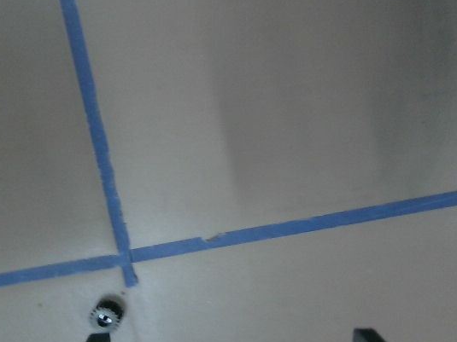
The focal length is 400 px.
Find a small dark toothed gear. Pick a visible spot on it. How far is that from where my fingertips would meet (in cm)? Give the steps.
Where the fingertips would meet: pixel (229, 339), depth ≈ 16.0 cm
Small dark toothed gear: pixel (106, 316), depth ≈ 28.9 cm
Forward = object depth - fingertip depth = 28.9 - 16.0 = 12.9 cm
Right of the fingertips ≈ -8.0 cm
Down from the fingertips ≈ 3.0 cm
Straight-line distance = √(forward² + right² + down²) = √(12.9² + (-8.0)² + 3.0²) = 15.5 cm
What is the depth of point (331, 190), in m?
0.26
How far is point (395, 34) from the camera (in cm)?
24.3
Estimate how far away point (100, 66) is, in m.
0.26
